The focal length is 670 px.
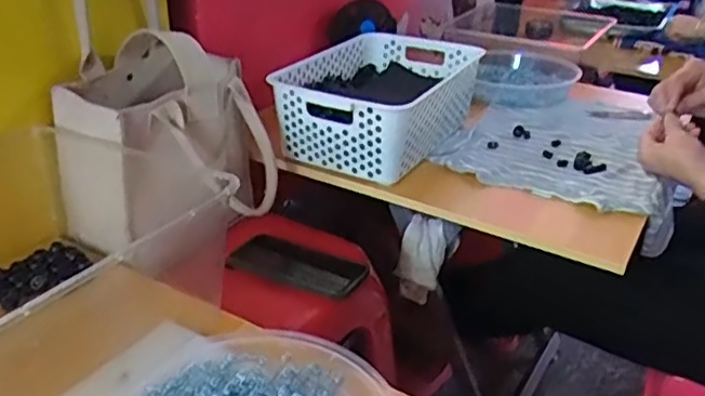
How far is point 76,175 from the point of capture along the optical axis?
0.785 meters

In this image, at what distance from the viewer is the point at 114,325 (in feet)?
2.357

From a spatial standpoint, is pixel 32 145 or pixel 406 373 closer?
pixel 32 145

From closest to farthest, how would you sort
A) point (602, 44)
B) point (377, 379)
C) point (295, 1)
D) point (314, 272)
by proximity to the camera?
1. point (377, 379)
2. point (314, 272)
3. point (295, 1)
4. point (602, 44)

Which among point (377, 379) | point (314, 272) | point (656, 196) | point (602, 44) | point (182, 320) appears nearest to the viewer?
point (377, 379)

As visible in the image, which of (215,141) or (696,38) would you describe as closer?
(215,141)

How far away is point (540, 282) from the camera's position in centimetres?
100.2

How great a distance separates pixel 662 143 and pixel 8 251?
0.774 meters

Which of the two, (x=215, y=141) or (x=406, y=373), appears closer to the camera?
(x=215, y=141)

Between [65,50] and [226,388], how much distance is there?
0.462 metres

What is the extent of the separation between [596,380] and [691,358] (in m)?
0.221

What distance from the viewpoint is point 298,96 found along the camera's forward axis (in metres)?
0.853

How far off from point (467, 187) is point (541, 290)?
0.887 ft

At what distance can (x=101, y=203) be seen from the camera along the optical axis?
78.7 centimetres

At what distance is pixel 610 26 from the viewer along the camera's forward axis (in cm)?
117.1

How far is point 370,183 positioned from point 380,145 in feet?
0.186

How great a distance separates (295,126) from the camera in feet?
2.888

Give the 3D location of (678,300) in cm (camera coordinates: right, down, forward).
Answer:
(45.0, 14.1, 91.9)

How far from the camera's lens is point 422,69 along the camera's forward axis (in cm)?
103.6

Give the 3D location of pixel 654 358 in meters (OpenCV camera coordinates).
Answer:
(0.467, 0.248, 1.029)

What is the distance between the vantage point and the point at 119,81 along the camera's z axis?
83.7 cm

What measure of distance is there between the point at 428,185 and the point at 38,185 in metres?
0.464

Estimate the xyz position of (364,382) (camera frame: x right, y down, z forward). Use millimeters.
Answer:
(11, 162, 587)
